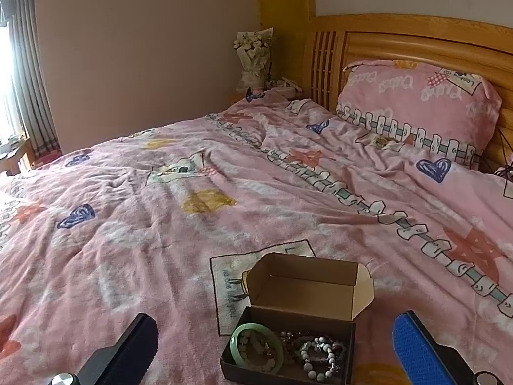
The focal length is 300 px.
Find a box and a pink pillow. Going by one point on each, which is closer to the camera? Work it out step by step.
Box: pixel (295, 293), depth ≈ 45.4 cm
Pink pillow: pixel (433, 107), depth ≈ 84.1 cm
Comparison: 45.4 < 84.1
Closer: box
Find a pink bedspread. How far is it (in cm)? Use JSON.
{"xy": [153, 221], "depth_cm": 64.8}
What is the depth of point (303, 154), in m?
0.91
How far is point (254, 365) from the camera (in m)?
0.36
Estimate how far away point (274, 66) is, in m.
1.74
